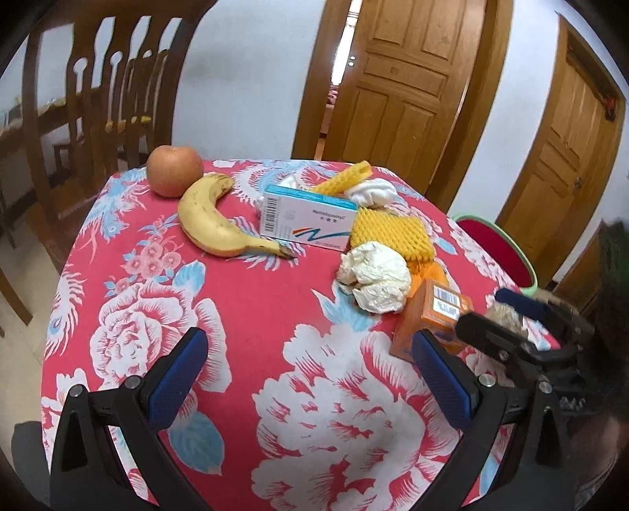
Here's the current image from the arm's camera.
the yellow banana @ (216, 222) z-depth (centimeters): 19.3
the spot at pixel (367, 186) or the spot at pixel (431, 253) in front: spot at pixel (431, 253)
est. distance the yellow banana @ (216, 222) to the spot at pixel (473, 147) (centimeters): 137.3
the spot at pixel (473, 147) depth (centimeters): 98.9
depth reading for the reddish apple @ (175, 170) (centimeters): 22.8
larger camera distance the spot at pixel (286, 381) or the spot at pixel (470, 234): spot at pixel (470, 234)
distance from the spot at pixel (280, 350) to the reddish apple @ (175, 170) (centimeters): 22.2
